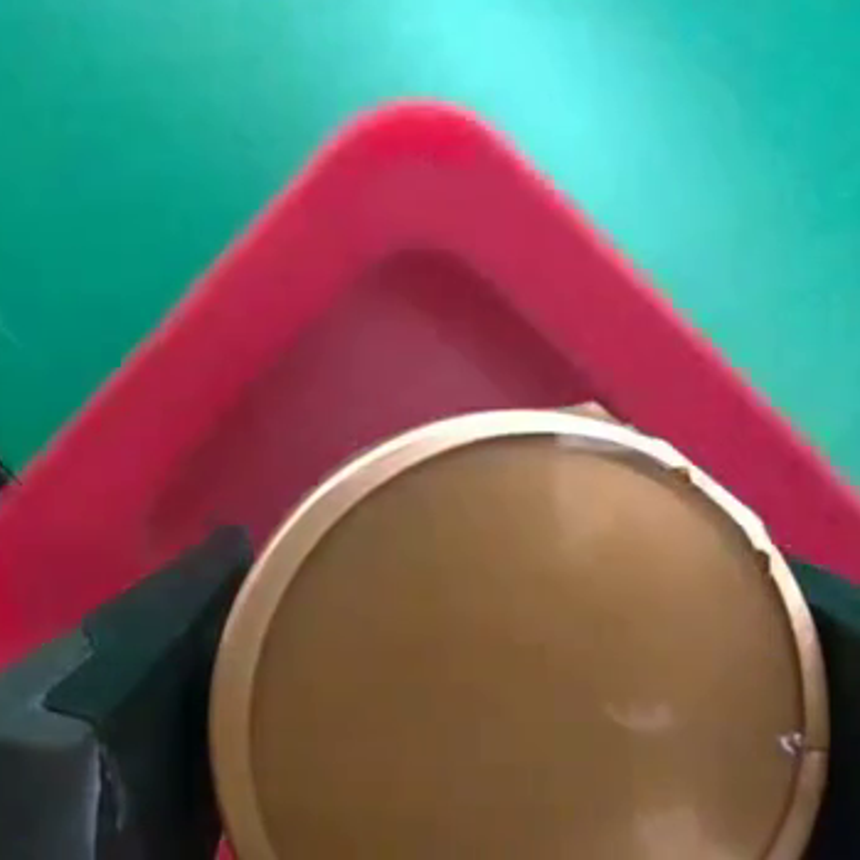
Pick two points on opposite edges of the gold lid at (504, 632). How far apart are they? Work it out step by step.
Real size ≈ 5.7 cm
Edge pixels: (225, 632), (814, 632)
Apparent size = 814 − 225 = 589 px
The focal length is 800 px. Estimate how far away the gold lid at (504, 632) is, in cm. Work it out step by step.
Distance = focal length × real size / apparent size = 800 × 5.7 / 589 = 7.7 cm
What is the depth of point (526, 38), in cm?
19.8
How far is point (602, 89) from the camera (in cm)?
19.9
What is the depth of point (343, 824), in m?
0.07
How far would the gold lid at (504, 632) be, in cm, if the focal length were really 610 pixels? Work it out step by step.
Distance = focal length × real size / apparent size = 610 × 5.7 / 589 = 5.9 cm
